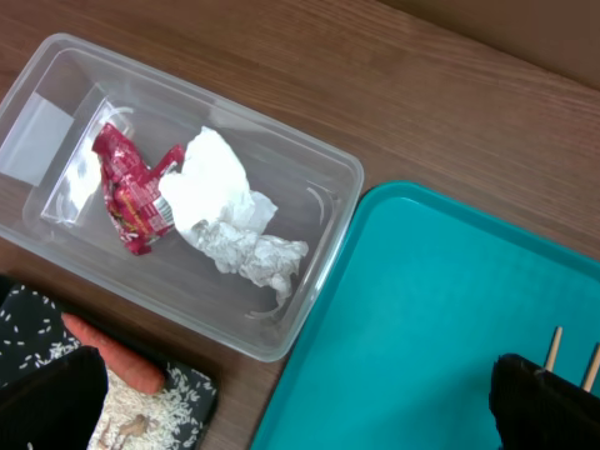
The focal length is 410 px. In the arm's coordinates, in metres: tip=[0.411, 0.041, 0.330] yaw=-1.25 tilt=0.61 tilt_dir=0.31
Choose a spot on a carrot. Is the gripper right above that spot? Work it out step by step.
Carrot: pixel (136, 370)
Spot straight below the gripper: (295, 310)
Offset right in the image ≈ -0.155 m
Offset up in the image ≈ -0.061 m
Image right, in the arm's axes = (cos(yaw), sin(yaw)) = (cos(-1.25), sin(-1.25)) = (0.315, -0.949)
Image up, in the arm's axes = (-sin(yaw), cos(yaw)) = (0.949, 0.315)
Move = offset right × image right + offset up × image up = -0.155 × (0.315, -0.949) + (-0.061) × (0.949, 0.315) = (-0.107, 0.128) m
Target = tip + move = (0.411, 0.041) + (-0.107, 0.128) = (0.304, 0.169) m
Length of the move = √((-0.107)² + 0.128²) = 0.167 m
Lined up (within 0.02 m)? 0.167 ≥ 0.02, so no
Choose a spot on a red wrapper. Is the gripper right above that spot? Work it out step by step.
Red wrapper: pixel (139, 208)
Spot straight below the gripper: (295, 310)
Offset right in the image ≈ -0.158 m
Offset up in the image ≈ 0.099 m
Image right, in the arm's axes = (cos(yaw), sin(yaw)) = (cos(-1.25), sin(-1.25)) = (0.315, -0.949)
Image up, in the arm's axes = (-sin(yaw), cos(yaw)) = (0.949, 0.315)
Move = offset right × image right + offset up × image up = -0.158 × (0.315, -0.949) + 0.099 × (0.949, 0.315) = (0.044, 0.181) m
Target = tip + move = (0.411, 0.041) + (0.044, 0.181) = (0.455, 0.222) m
Length of the move = √(0.044² + 0.181²) = 0.186 m
Lined up (within 0.02 m)? 0.186 ≥ 0.02, so no
